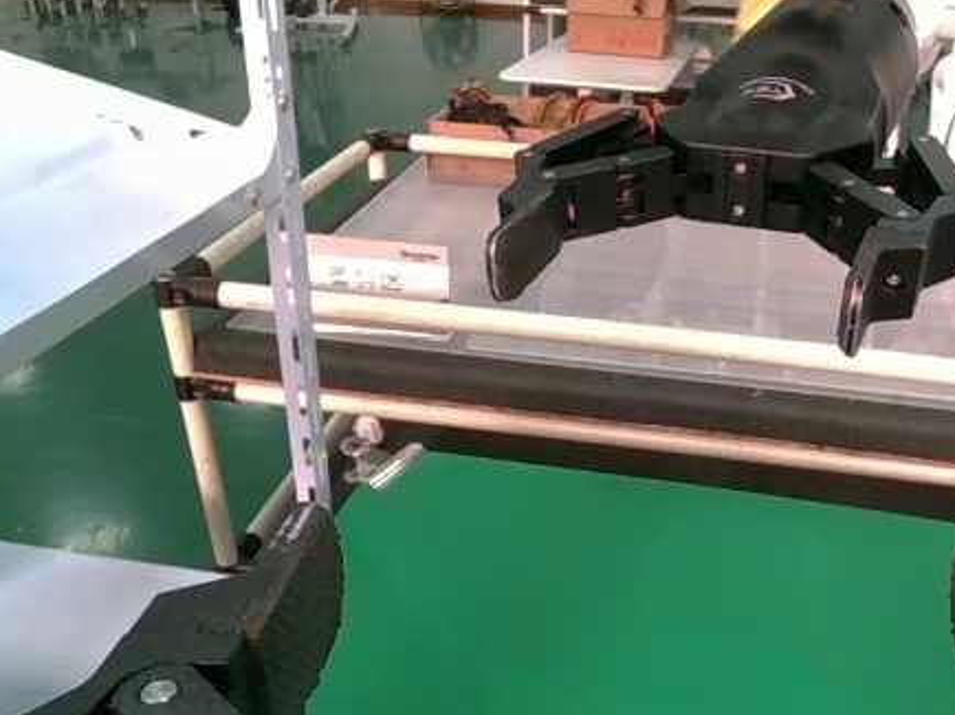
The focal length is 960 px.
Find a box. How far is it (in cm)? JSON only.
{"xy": [628, 7], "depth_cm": 296.8}
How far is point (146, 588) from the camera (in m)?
0.853
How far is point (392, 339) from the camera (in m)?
1.070
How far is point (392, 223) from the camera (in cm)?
134.4
